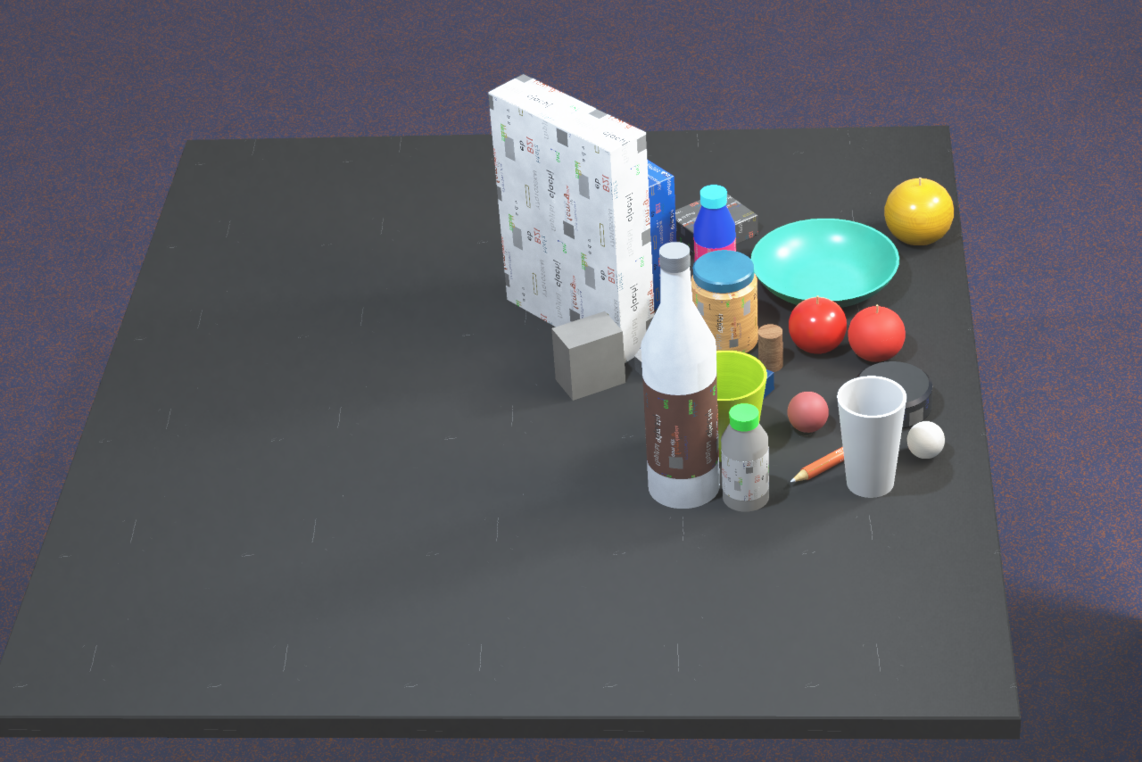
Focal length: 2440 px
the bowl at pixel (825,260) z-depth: 10 feet
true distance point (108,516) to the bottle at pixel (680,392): 2 feet
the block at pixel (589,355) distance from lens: 9 feet
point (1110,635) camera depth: 12 feet
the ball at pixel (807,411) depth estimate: 9 feet
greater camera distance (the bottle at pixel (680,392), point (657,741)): point (657,741)
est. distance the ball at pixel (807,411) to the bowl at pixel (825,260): 1 foot
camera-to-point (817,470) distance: 8 feet
